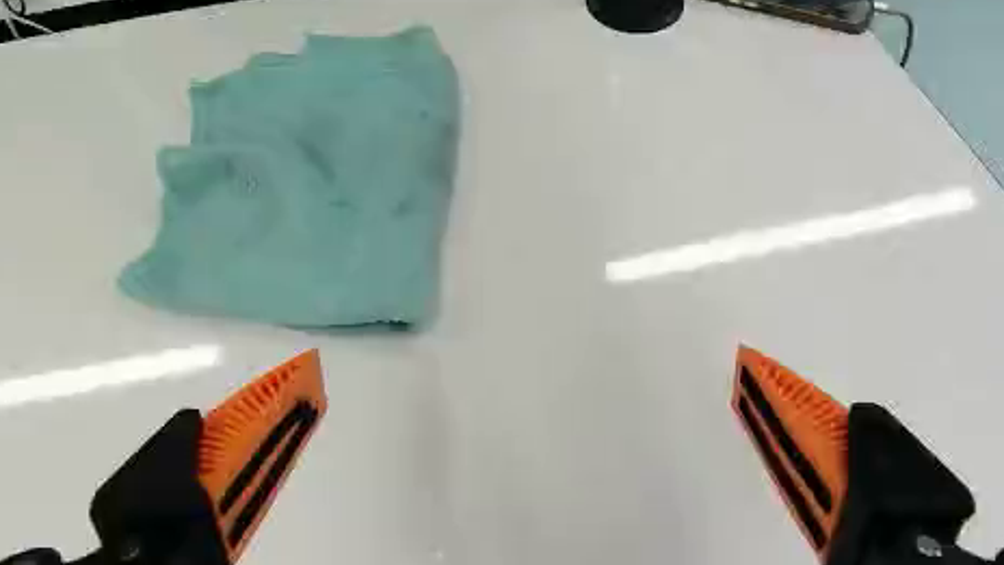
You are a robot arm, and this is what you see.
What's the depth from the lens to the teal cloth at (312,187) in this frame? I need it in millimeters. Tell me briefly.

The depth is 351 millimetres.

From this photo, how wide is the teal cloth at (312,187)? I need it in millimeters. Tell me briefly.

Maybe 194 millimetres.

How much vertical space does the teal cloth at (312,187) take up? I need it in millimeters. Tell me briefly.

I'd say 28 millimetres.

